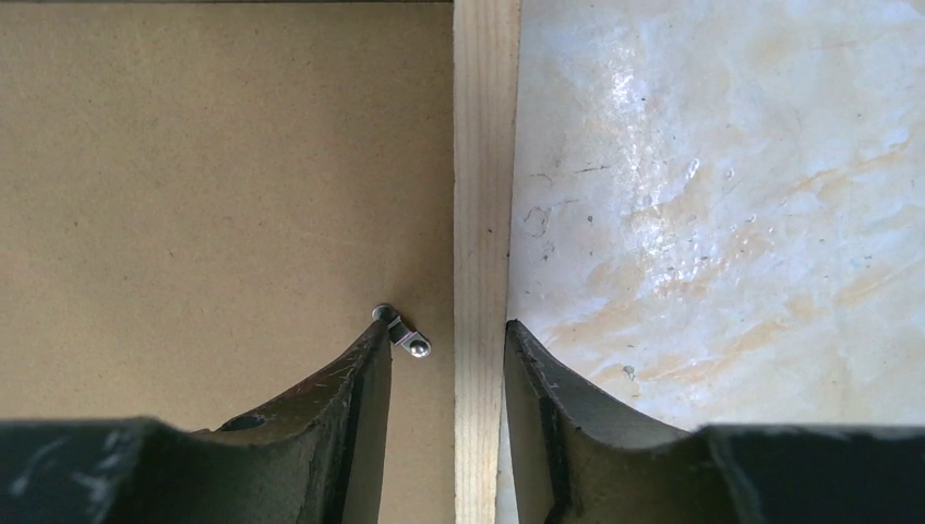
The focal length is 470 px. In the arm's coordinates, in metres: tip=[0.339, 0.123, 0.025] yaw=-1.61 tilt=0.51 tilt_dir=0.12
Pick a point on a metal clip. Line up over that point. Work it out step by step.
Metal clip: at (406, 337)
Spot straight below the gripper: (450, 327)
Gap right in the picture ≈ -0.016 m
Gap up in the picture ≈ -0.007 m
Picture right, in the arm's axes = (cos(yaw), sin(yaw)) = (cos(-1.61), sin(-1.61)) = (-0.039, -0.999)
Picture up, in the arm's axes = (-sin(yaw), cos(yaw)) = (0.999, -0.039)
Move = gap right × picture right + gap up × picture up = -0.016 × (-0.039, -0.999) + (-0.007) × (0.999, -0.039) = (-0.006, 0.016) m
Target = tip + move = (0.339, 0.123) + (-0.006, 0.016) = (0.333, 0.139) m
Distance to move = √((-0.006)² + 0.016²) = 0.017 m
Lined up to begin with (within 0.02 m)? 0.017 < 0.02, so yes
